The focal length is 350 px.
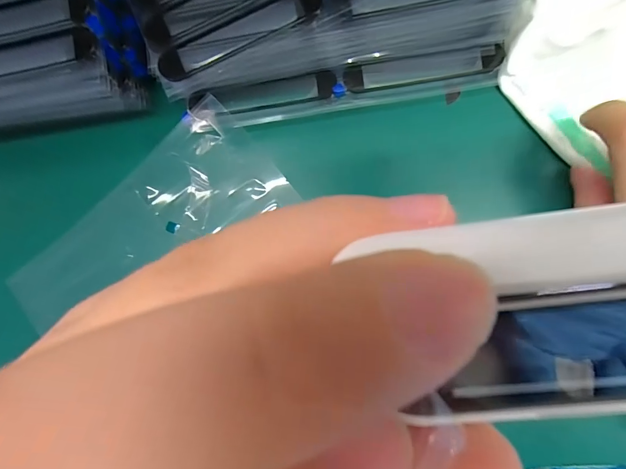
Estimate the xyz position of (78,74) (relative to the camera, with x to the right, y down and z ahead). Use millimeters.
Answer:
(-110, -75, 166)

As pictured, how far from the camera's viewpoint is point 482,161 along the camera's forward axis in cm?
20.6

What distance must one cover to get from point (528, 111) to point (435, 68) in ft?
0.180

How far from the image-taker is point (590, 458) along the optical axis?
6.94 inches

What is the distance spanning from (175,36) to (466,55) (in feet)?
0.474

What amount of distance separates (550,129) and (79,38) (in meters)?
0.234

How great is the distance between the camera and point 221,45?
0.531ft

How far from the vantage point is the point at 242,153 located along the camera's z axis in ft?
0.651

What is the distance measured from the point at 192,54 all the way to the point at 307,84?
5.9 cm

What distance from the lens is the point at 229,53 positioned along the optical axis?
0.529 ft

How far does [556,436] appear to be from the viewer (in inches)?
7.26

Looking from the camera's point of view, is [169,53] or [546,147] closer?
[169,53]

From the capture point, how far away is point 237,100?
0.620 feet

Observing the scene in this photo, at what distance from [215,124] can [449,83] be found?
0.426ft

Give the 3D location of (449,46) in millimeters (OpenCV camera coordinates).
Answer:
(70, -96, 181)

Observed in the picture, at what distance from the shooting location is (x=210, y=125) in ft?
0.632

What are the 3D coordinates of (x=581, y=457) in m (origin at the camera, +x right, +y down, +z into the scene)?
(0.135, 0.112, 0.177)

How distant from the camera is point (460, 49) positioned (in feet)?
0.597

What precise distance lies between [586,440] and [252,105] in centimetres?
24.5
